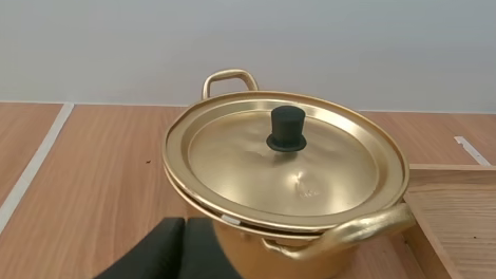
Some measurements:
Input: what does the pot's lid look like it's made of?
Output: The lid looks like it's made of metal.
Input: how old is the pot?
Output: Can't tell the pot's age from a photo.
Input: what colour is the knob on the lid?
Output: The knob is black.
Input: Looking at the black knob @ (286,127), how wide is it (millimetres)?
Output: 21 millimetres
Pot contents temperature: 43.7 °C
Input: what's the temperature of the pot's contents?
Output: The pot's contents are at 43.7 °C.
